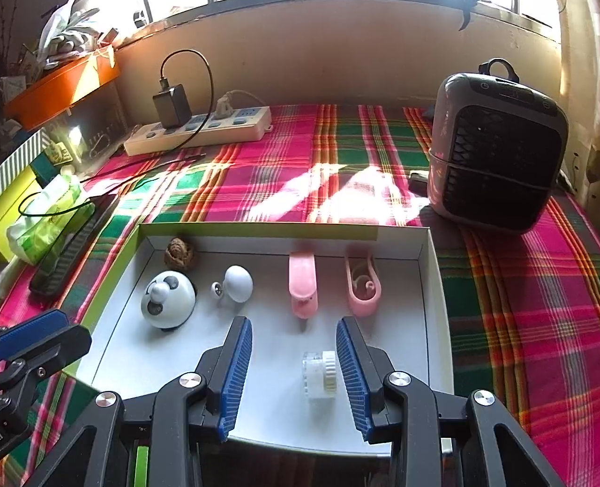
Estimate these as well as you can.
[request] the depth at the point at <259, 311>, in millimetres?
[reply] Around 198 mm.
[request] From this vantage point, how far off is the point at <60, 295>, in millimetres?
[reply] The depth is 226 mm.
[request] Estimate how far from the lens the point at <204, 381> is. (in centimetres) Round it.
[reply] Estimated at 8 cm.
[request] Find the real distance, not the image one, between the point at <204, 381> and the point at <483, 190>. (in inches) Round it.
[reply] approx 9 in
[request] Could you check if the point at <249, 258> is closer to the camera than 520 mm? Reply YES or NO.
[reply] YES
